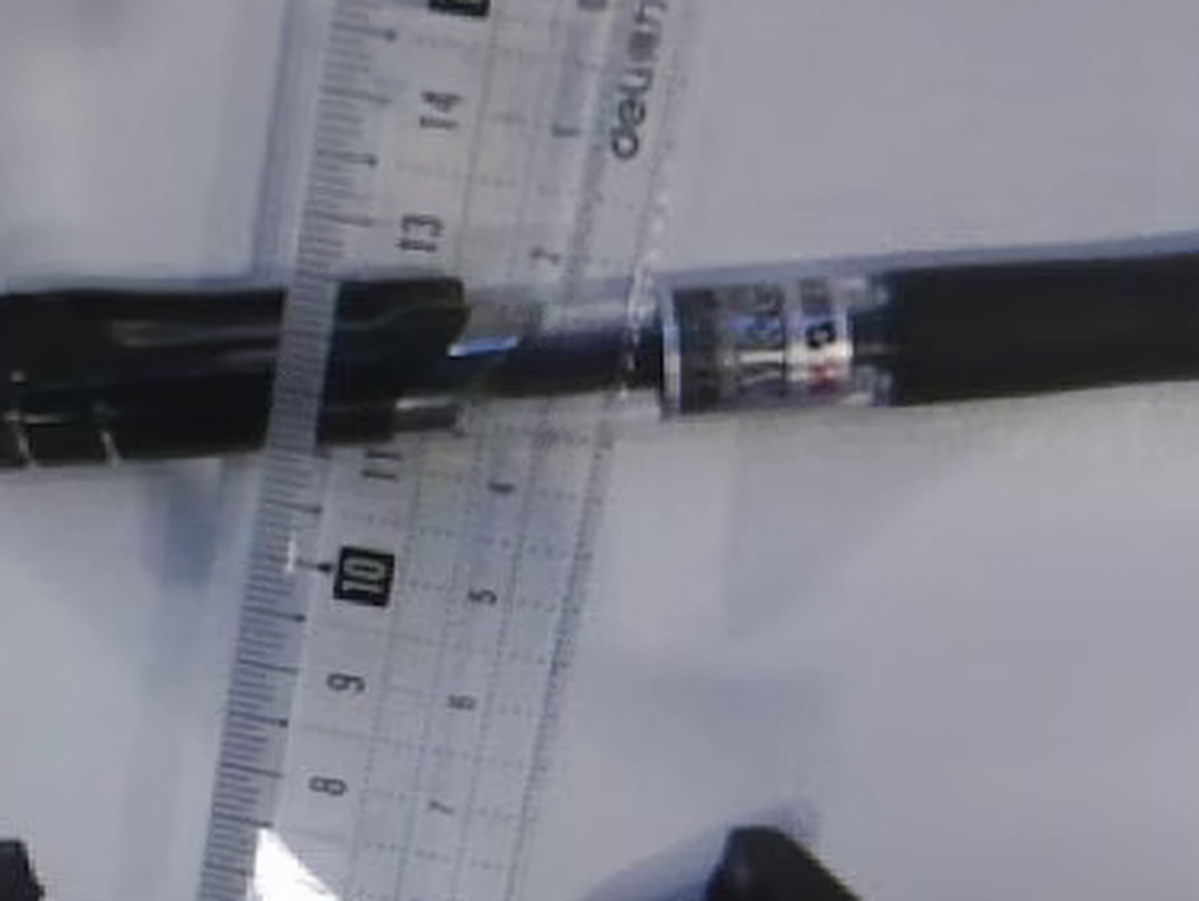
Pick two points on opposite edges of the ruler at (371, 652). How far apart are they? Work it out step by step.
Real size ~ 2.9 cm
Endpoints: (239, 636), (563, 677)
Apparent size = sqrt((563 - 239)**2 + (677 - 636)**2) = 327 px
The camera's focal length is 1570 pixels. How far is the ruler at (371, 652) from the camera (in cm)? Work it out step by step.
Distance from the camera = focal length * real size / apparent size = 1570 * 2.9 / 327 = 13.9 cm
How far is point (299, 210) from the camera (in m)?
0.142
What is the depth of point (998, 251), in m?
0.137
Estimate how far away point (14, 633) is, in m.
0.153
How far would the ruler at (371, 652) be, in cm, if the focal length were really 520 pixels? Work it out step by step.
Distance from the camera = focal length * real size / apparent size = 520 * 2.9 / 327 = 4.6 cm
